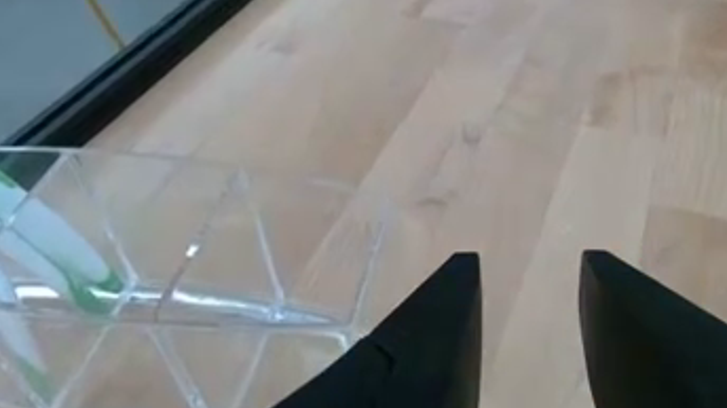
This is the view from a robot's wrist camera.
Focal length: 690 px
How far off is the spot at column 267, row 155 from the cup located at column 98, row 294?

Roughly 0.107 m in a straight line.

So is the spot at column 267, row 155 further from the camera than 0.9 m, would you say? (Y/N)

N

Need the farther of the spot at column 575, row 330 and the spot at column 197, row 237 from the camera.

The spot at column 197, row 237 is deeper.

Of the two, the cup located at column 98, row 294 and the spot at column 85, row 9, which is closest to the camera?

It looks like the cup located at column 98, row 294 is nearer.

